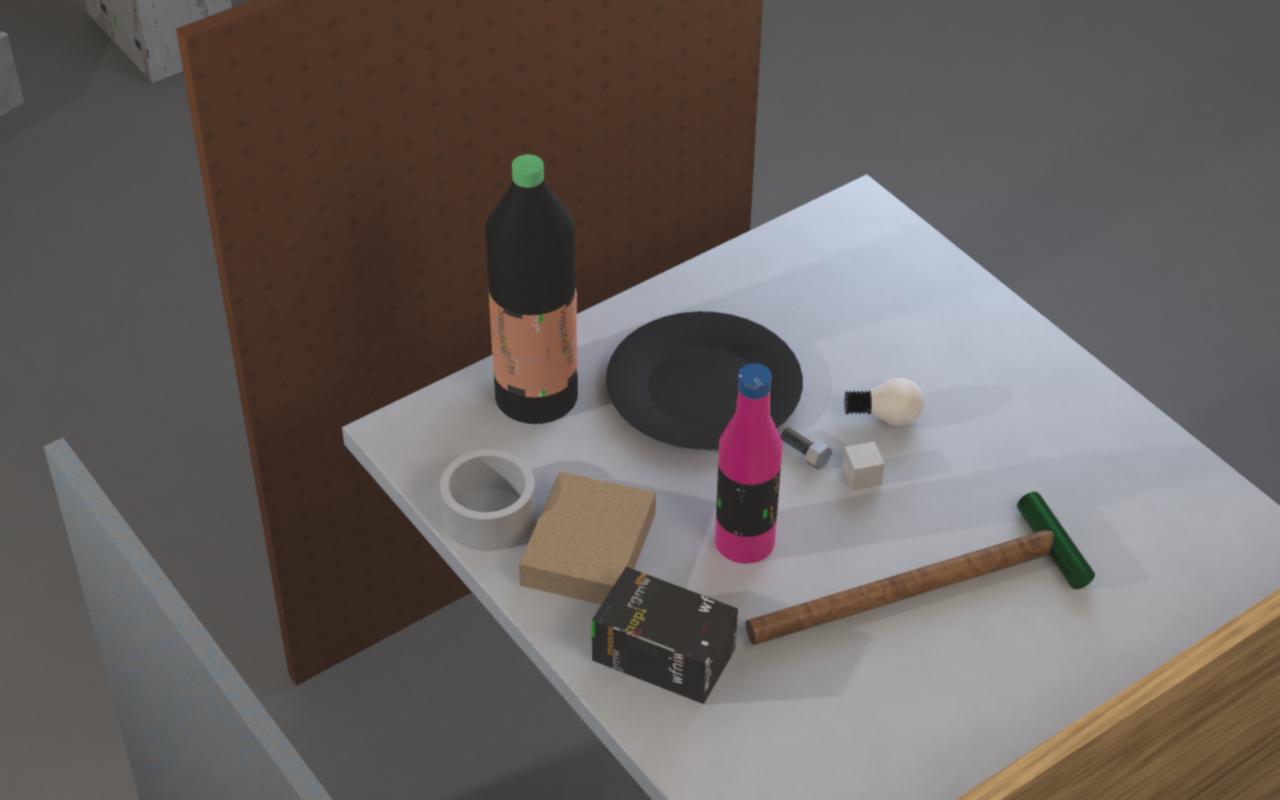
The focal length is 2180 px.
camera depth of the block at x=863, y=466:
2.19 meters
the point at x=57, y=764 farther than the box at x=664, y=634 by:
0.78 meters
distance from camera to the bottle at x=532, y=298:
2.15 meters
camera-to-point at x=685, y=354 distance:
2.34 meters
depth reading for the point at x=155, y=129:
3.69 meters
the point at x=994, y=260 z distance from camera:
3.47 meters
